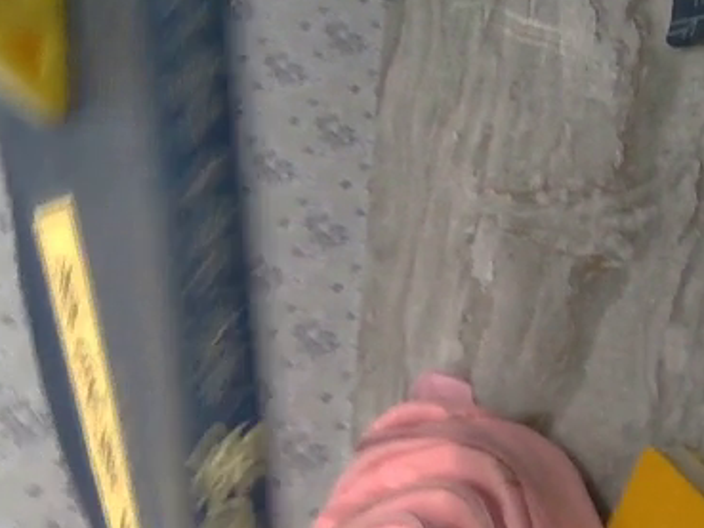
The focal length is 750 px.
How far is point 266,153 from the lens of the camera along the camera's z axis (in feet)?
2.611

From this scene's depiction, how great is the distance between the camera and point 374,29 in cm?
86.5

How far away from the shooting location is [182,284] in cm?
9.6

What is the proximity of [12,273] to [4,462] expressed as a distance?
16.8 cm

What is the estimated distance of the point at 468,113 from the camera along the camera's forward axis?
607 mm

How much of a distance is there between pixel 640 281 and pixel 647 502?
0.375ft

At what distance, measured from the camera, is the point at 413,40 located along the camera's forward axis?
2.445ft

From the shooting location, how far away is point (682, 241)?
37.0 cm

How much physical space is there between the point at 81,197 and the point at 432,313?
0.489 meters

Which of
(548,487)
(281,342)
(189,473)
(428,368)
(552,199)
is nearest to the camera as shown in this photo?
(189,473)

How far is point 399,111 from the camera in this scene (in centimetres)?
74.5

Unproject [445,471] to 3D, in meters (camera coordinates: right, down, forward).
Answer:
(0.048, 0.107, 0.378)

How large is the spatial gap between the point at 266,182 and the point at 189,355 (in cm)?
70.1

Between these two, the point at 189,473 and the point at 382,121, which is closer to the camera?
the point at 189,473

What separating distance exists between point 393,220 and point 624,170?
0.304 metres

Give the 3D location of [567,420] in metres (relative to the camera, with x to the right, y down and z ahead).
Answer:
(0.122, 0.089, 0.418)

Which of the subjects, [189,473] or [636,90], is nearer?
[189,473]

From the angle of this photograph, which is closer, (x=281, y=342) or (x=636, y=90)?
(x=636, y=90)

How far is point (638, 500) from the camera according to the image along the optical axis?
1.123 ft

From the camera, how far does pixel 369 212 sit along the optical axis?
76.8 cm

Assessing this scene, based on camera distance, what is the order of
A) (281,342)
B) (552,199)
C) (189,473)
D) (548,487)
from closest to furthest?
(189,473), (548,487), (552,199), (281,342)

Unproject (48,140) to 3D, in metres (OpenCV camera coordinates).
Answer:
(-0.051, -0.021, 0.126)

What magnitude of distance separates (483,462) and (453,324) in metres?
0.201
